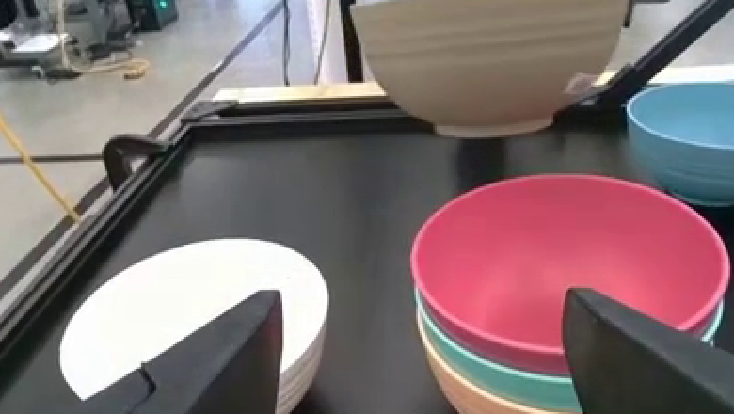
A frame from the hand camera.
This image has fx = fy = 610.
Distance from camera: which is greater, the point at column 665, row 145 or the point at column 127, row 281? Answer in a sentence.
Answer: Given the point at column 665, row 145 and the point at column 127, row 281, the farther one from the lens is the point at column 665, row 145.
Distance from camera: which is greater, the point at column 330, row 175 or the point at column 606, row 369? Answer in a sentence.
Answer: Given the point at column 330, row 175 and the point at column 606, row 369, the farther one from the lens is the point at column 330, row 175.
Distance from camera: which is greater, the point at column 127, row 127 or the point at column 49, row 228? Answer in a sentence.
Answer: Given the point at column 127, row 127 and the point at column 49, row 228, the farther one from the lens is the point at column 127, row 127.
